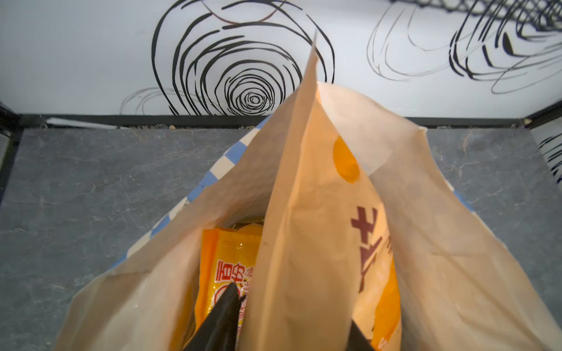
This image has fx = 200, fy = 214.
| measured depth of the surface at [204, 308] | 16.1 centimetres |
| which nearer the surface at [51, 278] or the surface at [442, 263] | The surface at [442, 263] |
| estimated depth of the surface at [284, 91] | 38.0 centimetres |
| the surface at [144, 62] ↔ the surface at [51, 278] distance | 31.8 centimetres |
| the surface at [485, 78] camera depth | 39.6 centimetres |
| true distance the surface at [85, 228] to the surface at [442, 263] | 43.7 centimetres |
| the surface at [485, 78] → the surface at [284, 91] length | 40.8 centimetres |
